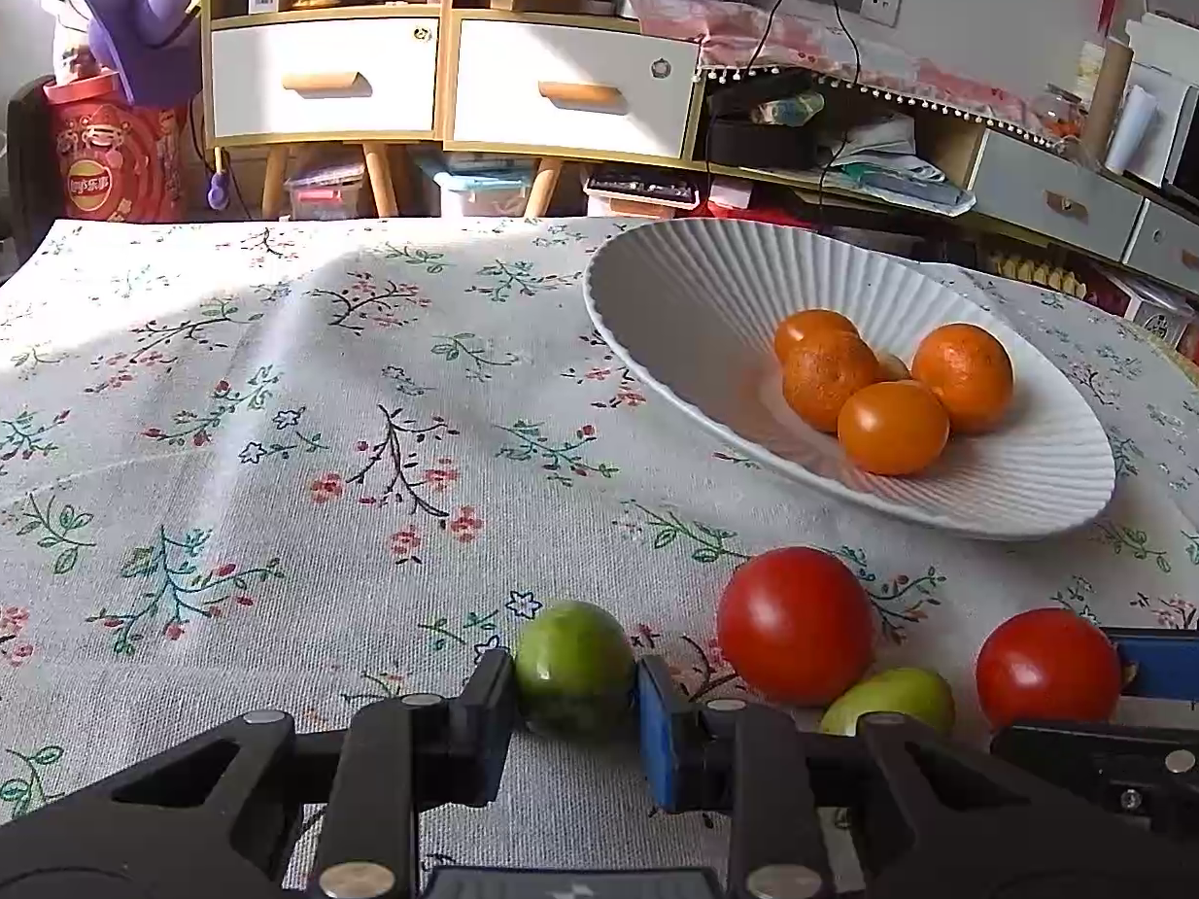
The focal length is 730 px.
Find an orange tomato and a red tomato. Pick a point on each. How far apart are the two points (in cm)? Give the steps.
Orange tomato: pixel (893, 430), depth ≈ 21.0 cm
Red tomato: pixel (796, 622), depth ≈ 15.6 cm
Difference in the image plane ≈ 7.0 cm
Depth difference = 21.0 - 15.6 = 5.4 cm
Straight-line distance = √(difference in the image plane² + depth difference²) = √(7.0² + 5.4²) = 8.8 cm
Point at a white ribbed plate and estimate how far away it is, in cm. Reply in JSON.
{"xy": [688, 302], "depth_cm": 27.0}
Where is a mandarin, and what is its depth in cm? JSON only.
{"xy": [828, 367], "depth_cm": 23.3}
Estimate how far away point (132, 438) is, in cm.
21.1
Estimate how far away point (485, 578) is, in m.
0.191
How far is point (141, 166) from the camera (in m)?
0.975
